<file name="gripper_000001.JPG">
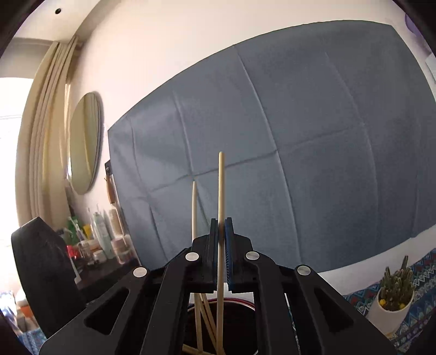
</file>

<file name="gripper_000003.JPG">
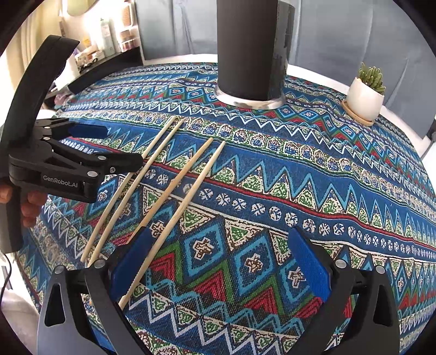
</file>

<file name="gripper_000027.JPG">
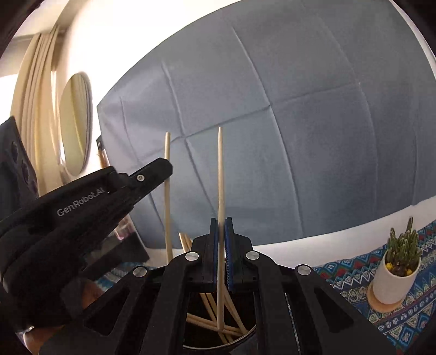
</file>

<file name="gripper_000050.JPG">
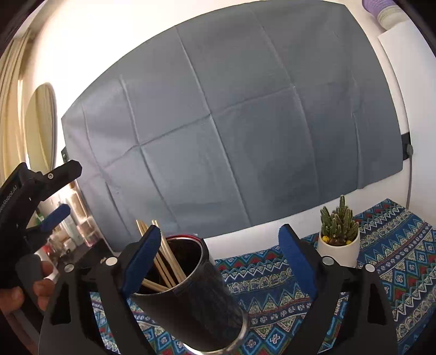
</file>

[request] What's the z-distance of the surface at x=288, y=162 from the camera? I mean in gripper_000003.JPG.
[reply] 155 mm
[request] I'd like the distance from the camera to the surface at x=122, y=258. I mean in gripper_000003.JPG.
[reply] 69 mm
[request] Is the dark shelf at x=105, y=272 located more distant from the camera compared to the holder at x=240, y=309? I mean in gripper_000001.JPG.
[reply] yes
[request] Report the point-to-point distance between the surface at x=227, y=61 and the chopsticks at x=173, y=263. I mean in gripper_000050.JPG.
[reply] 419 mm
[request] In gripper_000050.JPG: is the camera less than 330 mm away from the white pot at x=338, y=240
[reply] yes
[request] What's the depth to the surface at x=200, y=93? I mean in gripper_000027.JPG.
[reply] 341 mm
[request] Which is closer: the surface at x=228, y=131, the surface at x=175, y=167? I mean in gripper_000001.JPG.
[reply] the surface at x=228, y=131
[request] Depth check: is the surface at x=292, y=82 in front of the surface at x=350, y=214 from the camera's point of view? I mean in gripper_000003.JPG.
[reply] no
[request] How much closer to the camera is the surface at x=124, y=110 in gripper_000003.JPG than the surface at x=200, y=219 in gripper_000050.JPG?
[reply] 222 mm
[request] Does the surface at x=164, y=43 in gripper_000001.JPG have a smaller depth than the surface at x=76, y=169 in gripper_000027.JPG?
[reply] yes
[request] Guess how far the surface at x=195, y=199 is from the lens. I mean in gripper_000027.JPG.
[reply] 428 mm
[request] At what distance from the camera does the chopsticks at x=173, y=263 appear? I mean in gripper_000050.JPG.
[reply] 187 mm
